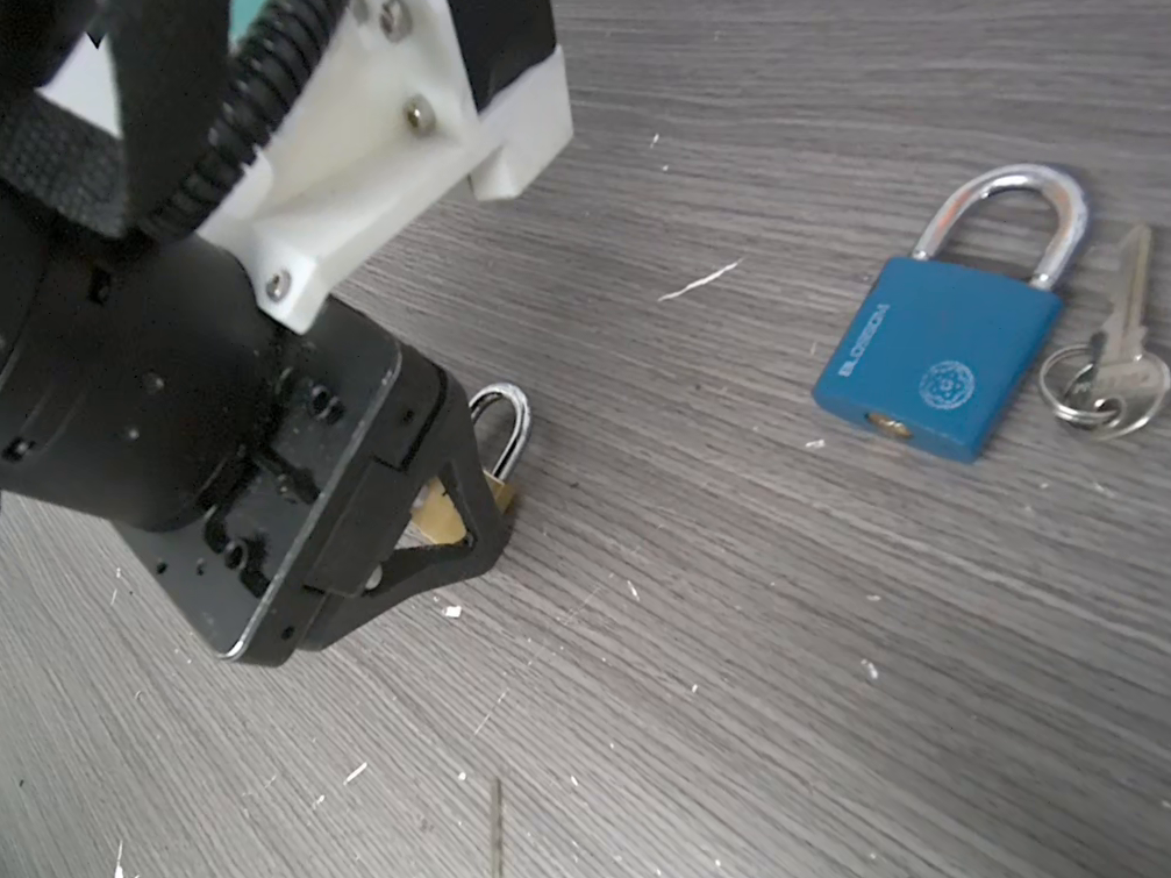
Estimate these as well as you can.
Give an estimate of the overall length of the blue padlock @ (942, 342). Measure in centimeters. Answer: 6.6
From the camera, how far is the blue padlock @ (942, 342)? Measure in centimeters. Answer: 16.8
Set the gripper width for the blue padlock @ (942, 342): how wide is it? Measure in centimeters. Answer: 3.6
